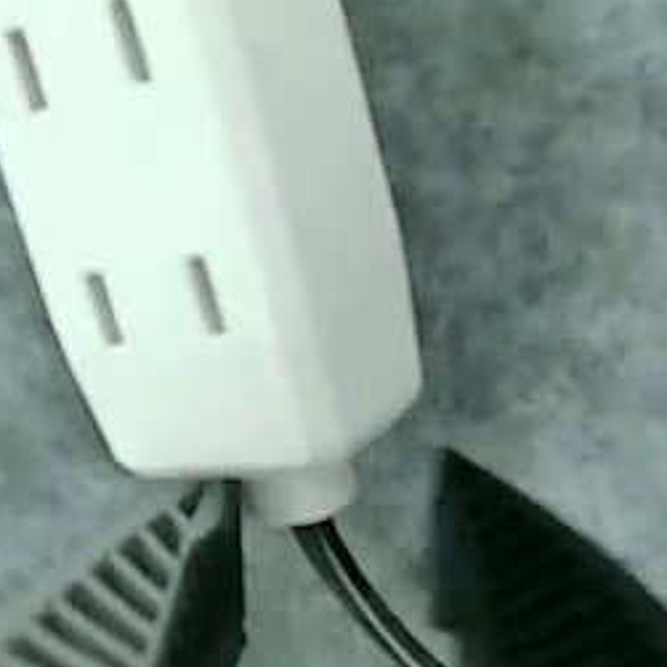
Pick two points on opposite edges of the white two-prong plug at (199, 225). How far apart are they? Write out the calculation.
Real size ~ 3.5 cm
Endpoints: (39, 279), (382, 164)
Apparent size = sqrt((382 - 39)**2 + (279 - 164)**2) = 362 px
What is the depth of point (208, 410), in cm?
10.8
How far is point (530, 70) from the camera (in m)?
0.123
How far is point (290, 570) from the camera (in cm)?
13.3
